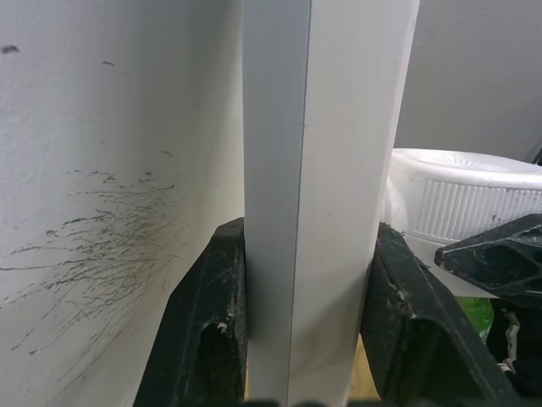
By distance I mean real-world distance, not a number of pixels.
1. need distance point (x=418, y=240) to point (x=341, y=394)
4.7 cm
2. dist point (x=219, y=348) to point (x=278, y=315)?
1.7 cm
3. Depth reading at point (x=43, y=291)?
8.0 cm
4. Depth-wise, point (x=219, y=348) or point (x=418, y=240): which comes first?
point (x=219, y=348)
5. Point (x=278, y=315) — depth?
7.3 cm
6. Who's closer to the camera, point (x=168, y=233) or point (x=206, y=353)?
point (x=206, y=353)
